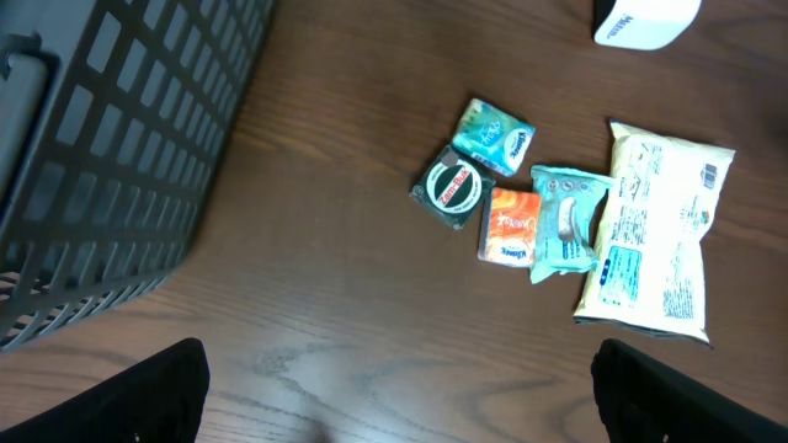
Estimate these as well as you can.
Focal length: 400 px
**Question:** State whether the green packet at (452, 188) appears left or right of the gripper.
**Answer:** right

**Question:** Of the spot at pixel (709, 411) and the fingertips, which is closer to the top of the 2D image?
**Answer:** the fingertips

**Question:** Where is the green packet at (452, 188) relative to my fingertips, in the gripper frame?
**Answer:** right by 5.6 cm, down by 7.6 cm, forward by 30.7 cm

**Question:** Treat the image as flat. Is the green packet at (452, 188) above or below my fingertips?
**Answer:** above

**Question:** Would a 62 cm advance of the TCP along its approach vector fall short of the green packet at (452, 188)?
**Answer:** no

